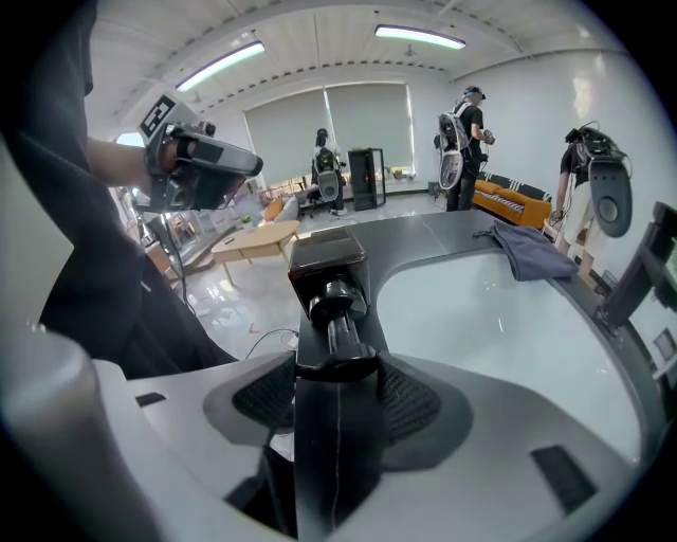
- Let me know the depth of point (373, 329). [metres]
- 0.153 metres
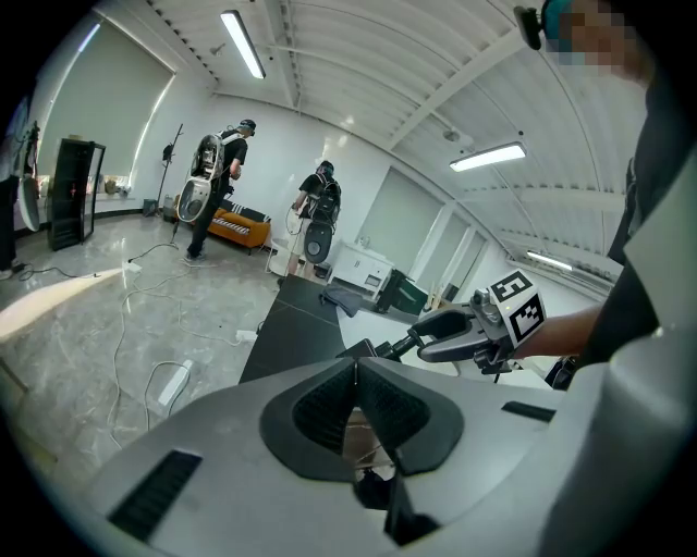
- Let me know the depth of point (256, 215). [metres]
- 2.715 metres
